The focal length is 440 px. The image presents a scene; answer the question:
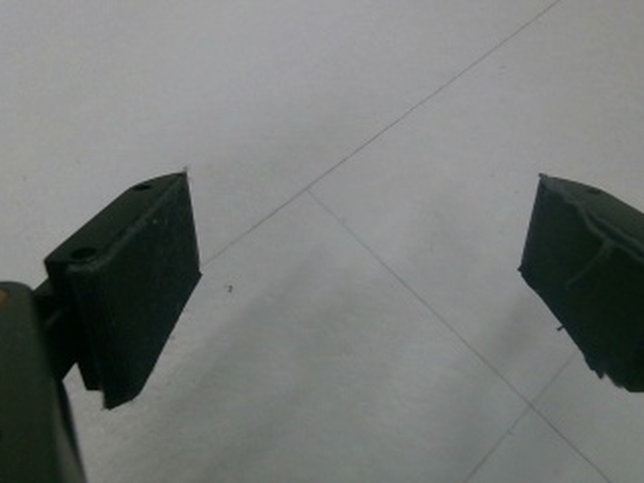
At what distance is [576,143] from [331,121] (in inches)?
3.52

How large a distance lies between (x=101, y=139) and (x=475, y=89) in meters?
0.14

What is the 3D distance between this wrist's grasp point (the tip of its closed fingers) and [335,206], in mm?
40

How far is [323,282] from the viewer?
0.439 feet

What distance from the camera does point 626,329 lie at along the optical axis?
70 millimetres

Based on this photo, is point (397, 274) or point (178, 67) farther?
point (178, 67)

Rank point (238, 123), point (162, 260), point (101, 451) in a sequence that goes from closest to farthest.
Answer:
point (162, 260) → point (101, 451) → point (238, 123)

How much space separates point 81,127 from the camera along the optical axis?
16.5 cm

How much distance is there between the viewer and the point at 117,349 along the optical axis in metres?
0.07

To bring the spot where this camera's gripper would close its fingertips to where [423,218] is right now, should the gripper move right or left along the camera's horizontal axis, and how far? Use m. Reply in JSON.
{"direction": "right", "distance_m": 0.026}

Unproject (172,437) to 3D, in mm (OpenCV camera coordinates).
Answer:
(-39, 52, 115)

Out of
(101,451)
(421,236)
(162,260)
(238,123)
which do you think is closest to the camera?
(162,260)

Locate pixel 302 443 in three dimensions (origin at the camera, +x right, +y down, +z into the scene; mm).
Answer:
(-5, 53, 113)

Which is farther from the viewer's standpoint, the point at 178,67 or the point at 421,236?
the point at 178,67

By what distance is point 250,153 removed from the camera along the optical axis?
15.7cm

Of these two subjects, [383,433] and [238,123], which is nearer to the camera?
[383,433]

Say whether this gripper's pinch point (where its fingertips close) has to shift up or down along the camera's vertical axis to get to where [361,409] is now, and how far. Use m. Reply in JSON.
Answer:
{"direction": "down", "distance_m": 0.050}

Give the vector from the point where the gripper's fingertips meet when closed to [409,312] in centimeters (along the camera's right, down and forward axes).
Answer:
(1.9, 2.6, 2.1)

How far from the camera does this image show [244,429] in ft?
0.38

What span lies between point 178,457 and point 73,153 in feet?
0.37

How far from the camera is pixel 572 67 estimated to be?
170mm

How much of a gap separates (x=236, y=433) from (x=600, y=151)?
152mm

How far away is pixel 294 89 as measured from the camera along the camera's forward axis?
0.561 feet

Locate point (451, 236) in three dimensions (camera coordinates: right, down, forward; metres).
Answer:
(0.042, -0.002, 0.140)

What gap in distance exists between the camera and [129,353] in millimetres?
78

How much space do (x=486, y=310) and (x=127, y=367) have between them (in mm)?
97

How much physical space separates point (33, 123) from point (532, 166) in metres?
0.18
